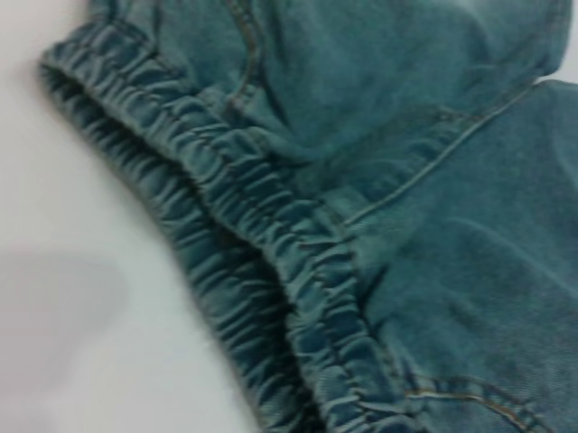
deeper of pixel (277, 381) and pixel (396, 51) ... pixel (396, 51)
pixel (554, 373) or the waist near (270, 243) farther away ... pixel (554, 373)
nearer the camera, pixel (127, 282) or pixel (424, 259) ... pixel (127, 282)
